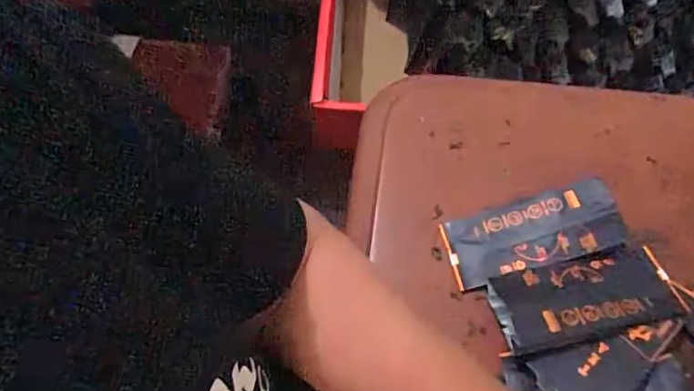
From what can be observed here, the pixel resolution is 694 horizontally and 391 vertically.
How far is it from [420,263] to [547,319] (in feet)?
0.323

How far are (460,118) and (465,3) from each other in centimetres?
22.4

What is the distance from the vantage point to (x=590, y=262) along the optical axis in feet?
1.176

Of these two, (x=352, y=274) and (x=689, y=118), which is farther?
(x=689, y=118)

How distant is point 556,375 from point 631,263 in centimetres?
10.3

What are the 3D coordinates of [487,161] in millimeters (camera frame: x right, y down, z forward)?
(119, -28, 414)

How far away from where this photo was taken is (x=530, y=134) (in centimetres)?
41.6

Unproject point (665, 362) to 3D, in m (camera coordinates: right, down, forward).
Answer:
(0.209, 0.108, 0.327)

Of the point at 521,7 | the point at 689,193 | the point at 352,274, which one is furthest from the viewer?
the point at 521,7

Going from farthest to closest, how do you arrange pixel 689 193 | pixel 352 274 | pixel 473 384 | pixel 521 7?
pixel 521 7, pixel 689 193, pixel 352 274, pixel 473 384

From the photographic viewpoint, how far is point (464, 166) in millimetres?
416

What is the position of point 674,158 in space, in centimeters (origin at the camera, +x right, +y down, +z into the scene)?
(27.4, -3.1, 40.1)

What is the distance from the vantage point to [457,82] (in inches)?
17.92

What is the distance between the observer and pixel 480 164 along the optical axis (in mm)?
415

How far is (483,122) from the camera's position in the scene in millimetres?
425

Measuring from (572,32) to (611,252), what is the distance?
28.1 cm

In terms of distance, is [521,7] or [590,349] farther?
[521,7]

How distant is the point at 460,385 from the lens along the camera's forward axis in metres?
0.301

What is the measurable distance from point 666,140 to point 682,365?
0.185m

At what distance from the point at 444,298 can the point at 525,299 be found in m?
0.057

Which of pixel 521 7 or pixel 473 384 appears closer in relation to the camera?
pixel 473 384

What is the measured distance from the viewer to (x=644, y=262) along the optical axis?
1.187 feet

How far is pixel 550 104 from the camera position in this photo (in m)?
0.429
